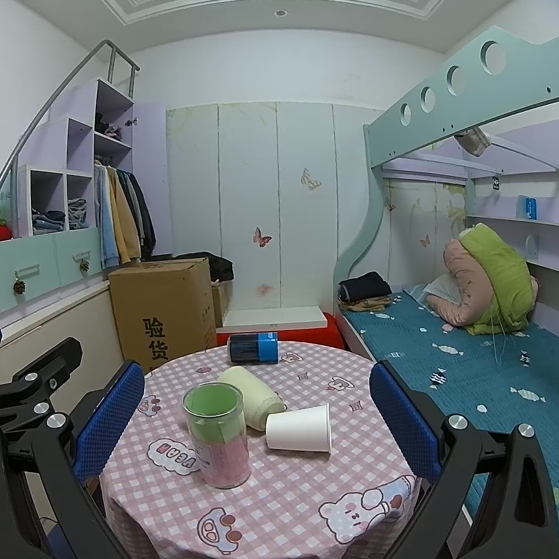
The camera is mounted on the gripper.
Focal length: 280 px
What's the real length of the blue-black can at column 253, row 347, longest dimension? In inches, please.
That's around 4 inches.

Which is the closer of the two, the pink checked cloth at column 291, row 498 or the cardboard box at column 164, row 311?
The pink checked cloth sits closer.

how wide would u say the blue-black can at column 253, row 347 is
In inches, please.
Looks like 3 inches.

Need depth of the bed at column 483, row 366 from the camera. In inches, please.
I'd say 34 inches.

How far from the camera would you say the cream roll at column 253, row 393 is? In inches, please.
It's roughly 16 inches from the lens.

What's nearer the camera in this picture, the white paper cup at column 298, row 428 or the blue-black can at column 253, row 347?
It looks like the white paper cup is nearer.

